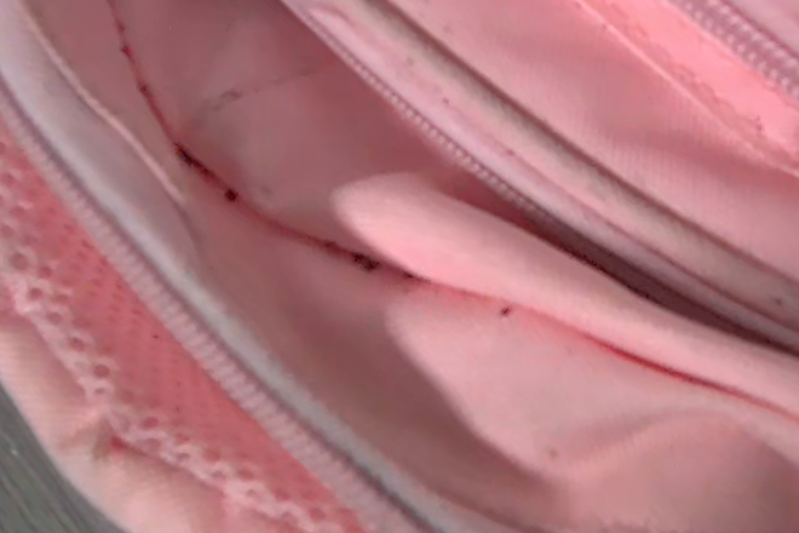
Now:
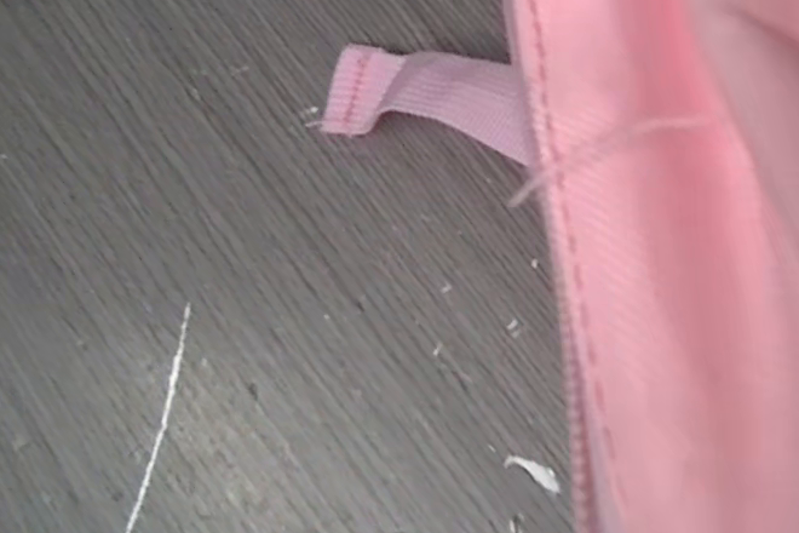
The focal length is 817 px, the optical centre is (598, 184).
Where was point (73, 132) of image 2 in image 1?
out of view
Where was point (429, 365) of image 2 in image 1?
hidden
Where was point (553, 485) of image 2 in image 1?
hidden
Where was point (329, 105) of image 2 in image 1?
out of view
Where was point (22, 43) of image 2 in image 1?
out of view
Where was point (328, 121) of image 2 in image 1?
out of view
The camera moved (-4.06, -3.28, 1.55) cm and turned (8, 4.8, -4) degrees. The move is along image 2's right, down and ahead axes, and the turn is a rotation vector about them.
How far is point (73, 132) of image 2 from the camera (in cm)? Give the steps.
In image 1: out of view, so can't triangulate
Estimated depth ~ 24.8 cm
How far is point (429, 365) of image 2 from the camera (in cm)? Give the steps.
In image 1: hidden, so can't triangulate
Estimated depth ~ 22.9 cm
